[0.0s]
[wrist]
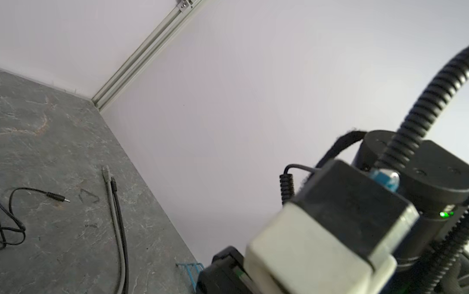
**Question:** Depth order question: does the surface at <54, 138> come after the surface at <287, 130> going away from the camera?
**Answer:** nope

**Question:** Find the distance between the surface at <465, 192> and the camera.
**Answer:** approx. 14.7 cm

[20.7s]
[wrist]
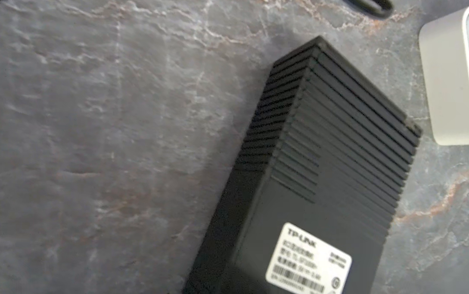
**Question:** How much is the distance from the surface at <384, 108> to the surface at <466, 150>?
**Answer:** approx. 12.3 cm

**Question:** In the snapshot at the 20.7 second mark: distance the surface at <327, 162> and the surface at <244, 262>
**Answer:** approx. 4.5 cm

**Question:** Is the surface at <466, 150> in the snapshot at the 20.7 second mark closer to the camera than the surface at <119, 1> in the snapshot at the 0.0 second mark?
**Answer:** yep

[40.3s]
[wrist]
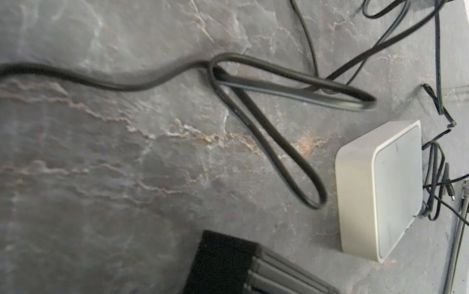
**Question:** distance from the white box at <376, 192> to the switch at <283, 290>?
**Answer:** approx. 10.5 cm

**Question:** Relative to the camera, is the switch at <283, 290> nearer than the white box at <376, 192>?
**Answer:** yep

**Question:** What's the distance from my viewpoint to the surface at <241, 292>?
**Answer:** approx. 8.5 cm

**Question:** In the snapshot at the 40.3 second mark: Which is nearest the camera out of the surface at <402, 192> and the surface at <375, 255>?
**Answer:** the surface at <375, 255>

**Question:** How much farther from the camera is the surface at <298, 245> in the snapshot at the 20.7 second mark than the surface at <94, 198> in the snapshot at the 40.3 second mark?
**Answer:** 2.1 cm

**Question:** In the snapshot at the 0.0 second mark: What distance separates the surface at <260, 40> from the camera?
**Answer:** approx. 79.9 cm

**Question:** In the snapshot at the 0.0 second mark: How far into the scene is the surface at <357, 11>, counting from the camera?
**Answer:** approx. 76.0 cm

